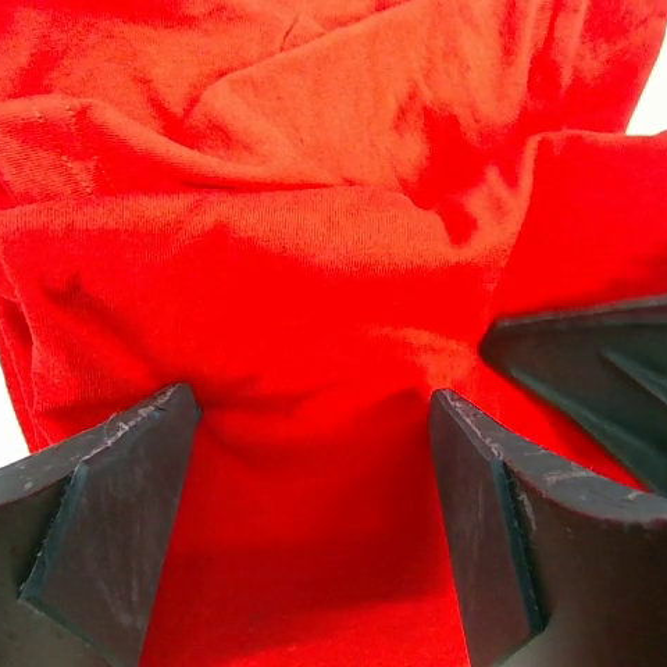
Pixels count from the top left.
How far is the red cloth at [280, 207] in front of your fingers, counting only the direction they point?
The red cloth at [280, 207]: 28 mm.
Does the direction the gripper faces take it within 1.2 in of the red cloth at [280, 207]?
No
